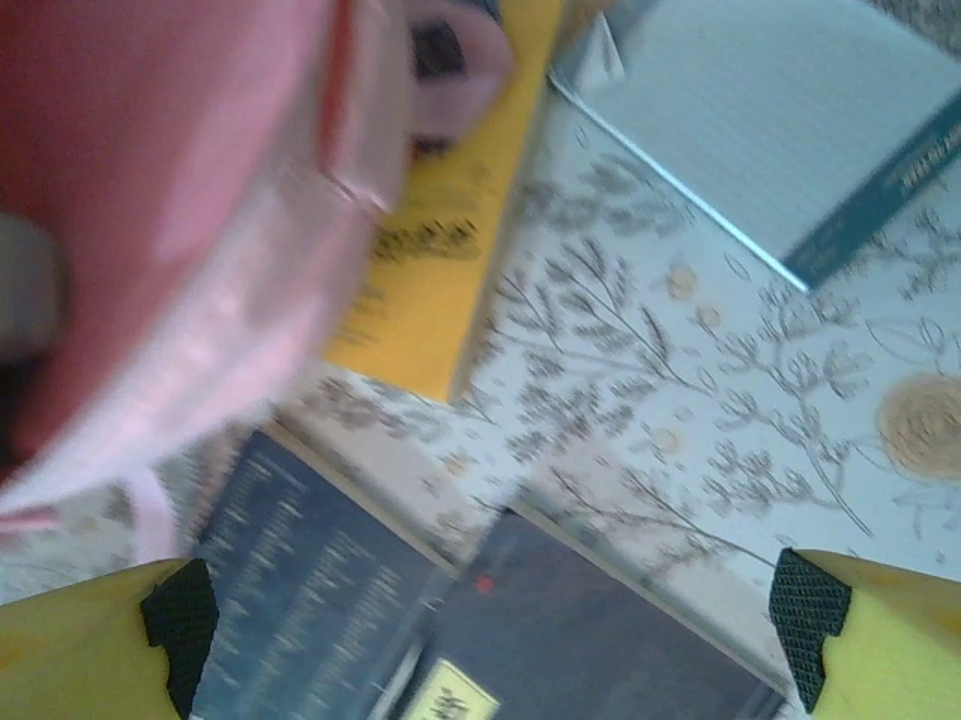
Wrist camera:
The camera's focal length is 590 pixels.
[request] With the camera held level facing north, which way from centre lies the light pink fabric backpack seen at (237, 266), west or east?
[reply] west
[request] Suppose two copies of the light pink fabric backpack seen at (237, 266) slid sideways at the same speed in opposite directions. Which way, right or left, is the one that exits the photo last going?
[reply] right
